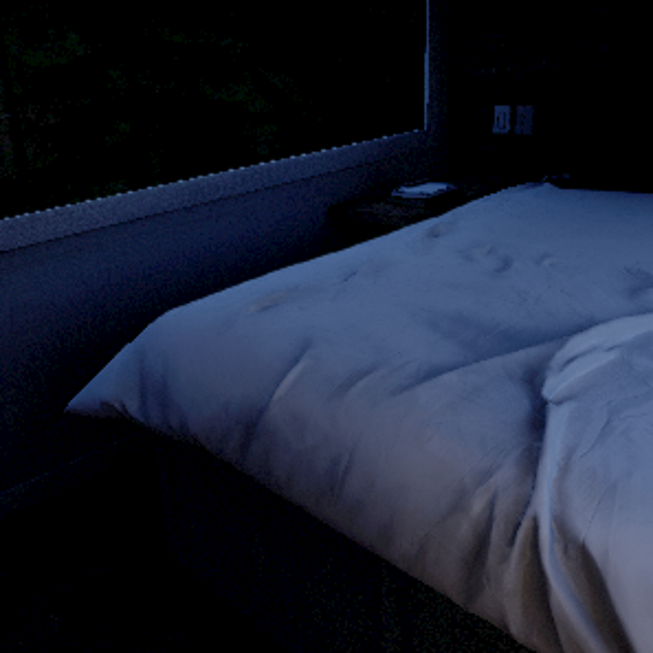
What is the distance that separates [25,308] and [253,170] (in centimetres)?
107

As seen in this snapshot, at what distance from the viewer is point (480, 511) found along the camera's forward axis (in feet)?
3.87

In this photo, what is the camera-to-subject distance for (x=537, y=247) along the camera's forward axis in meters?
2.20

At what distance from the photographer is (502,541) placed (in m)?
1.15

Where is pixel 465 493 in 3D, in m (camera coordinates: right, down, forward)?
(0.21, 0.26, 1.20)

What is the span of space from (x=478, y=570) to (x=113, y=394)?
3.32 ft

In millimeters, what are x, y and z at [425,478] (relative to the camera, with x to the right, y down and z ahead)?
(154, 251, 1246)

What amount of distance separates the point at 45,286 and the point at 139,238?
0.40m

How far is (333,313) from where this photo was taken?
5.71ft

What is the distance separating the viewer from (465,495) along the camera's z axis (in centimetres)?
120

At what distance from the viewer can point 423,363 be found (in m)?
1.46

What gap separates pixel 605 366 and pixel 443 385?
1.03 ft

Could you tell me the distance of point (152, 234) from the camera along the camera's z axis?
2.49 m

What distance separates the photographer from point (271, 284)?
1.98 m

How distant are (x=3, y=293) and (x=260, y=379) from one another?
109cm

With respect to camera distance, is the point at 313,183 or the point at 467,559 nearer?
the point at 467,559

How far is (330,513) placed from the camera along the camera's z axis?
4.57ft

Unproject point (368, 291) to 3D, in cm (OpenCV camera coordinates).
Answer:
(9, -10, 187)

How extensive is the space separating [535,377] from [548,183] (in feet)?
5.96
